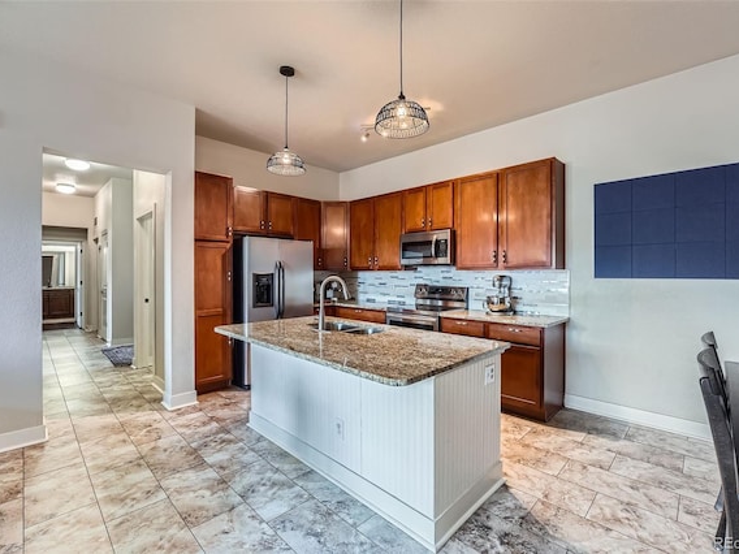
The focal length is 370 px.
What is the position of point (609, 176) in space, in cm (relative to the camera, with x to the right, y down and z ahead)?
(213, -89, 319)

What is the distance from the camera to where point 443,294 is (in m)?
4.45

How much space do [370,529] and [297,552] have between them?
362 mm

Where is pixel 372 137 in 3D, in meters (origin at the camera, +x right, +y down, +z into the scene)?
(0.05, -1.66, 4.35)

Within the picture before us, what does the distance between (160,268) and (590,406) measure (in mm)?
4629

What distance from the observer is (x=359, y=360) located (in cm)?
175

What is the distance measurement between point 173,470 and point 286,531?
105cm

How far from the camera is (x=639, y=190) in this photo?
3.01 meters

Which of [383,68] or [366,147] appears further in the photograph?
[366,147]

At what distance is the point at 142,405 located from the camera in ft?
12.1

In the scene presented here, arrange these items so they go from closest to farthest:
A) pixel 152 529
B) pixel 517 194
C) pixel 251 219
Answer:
pixel 152 529, pixel 517 194, pixel 251 219

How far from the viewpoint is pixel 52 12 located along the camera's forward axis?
2.36 meters

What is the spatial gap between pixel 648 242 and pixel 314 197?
4.24m

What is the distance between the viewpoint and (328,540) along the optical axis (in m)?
1.78

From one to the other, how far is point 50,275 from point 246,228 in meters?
10.2

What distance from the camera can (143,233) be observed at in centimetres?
506

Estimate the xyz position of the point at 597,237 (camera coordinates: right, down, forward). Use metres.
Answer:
(2.06, -0.36, 3.24)

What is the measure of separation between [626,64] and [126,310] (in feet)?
25.5

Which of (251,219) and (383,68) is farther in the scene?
(251,219)

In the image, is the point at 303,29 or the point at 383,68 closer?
the point at 303,29

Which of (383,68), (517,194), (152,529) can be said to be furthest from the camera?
(517,194)

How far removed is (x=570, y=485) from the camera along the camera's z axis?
219 cm

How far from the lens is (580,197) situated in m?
3.35
